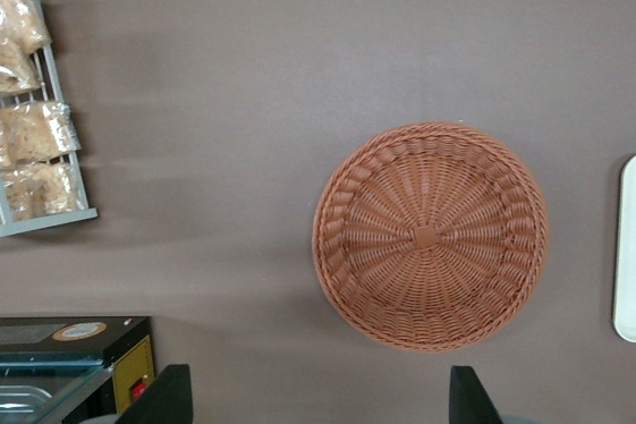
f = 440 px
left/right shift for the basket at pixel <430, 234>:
right 11.3 cm
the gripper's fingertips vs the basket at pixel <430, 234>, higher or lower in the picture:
lower
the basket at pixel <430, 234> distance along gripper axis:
42.7 cm
